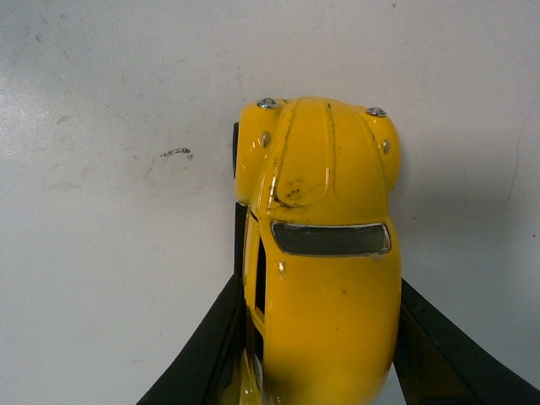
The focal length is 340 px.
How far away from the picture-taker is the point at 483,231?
0.396 ft

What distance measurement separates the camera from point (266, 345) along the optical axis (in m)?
0.076

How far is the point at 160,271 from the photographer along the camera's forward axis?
0.108 meters

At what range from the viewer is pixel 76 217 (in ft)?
0.336

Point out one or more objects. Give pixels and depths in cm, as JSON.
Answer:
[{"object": "yellow beetle toy", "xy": [318, 245], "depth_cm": 7.9}]

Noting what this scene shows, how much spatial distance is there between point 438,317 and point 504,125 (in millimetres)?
80

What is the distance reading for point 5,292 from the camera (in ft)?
0.332

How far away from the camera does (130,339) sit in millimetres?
109

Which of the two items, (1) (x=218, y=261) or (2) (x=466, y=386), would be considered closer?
(2) (x=466, y=386)

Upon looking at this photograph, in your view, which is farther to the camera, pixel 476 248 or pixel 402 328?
pixel 476 248

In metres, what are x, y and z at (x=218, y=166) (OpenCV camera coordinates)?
(-0.016, -0.013, 0.105)

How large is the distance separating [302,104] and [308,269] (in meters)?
0.043

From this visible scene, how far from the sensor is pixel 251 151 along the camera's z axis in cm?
8.7

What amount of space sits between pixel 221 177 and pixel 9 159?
62 mm

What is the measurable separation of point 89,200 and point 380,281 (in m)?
0.087

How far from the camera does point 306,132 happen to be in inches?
3.28

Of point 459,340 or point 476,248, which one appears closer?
point 459,340

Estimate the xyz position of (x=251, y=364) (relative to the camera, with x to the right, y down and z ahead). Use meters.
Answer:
(-0.005, 0.040, 0.084)
